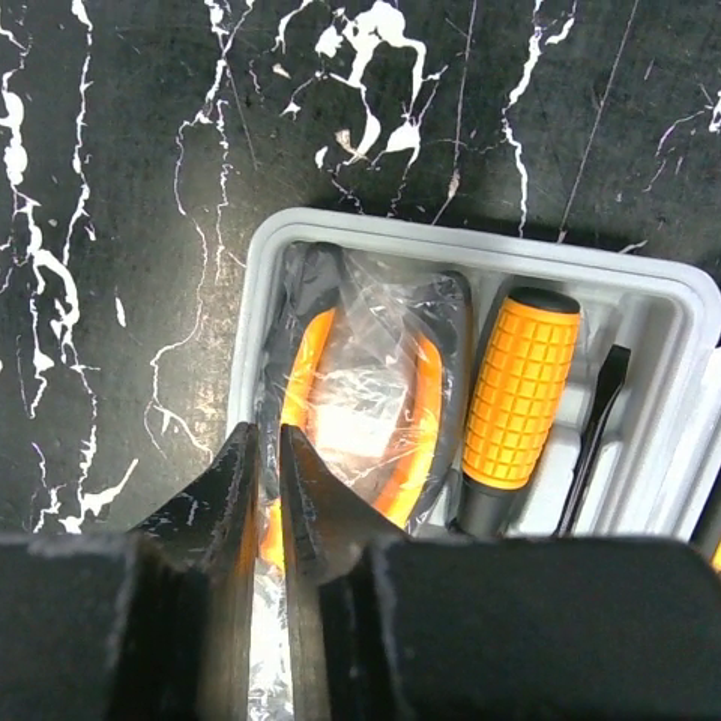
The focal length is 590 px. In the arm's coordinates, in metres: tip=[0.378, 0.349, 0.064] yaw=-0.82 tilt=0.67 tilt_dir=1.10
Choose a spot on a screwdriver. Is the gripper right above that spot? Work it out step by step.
Screwdriver: at (529, 353)
Where the gripper would land: (292, 412)
Error right in the picture ≈ 0.063 m
Error up in the picture ≈ 0.021 m
Picture right, in the arm's axes = (cos(yaw), sin(yaw)) = (cos(-0.82), sin(-0.82)) = (0.682, -0.731)
Picture up, in the arm's axes = (-sin(yaw), cos(yaw)) = (0.731, 0.682)
Move = error right * picture right + error up * picture up = 0.063 * (0.682, -0.731) + 0.021 * (0.731, 0.682) = (0.058, -0.032) m
Goal = tip + move = (0.378, 0.349) + (0.058, -0.032) = (0.436, 0.317) m
Distance to move = sqrt(0.058^2 + (-0.032)^2) = 0.066 m
Lined up (within 0.02 m)? 0.066 >= 0.02, so no
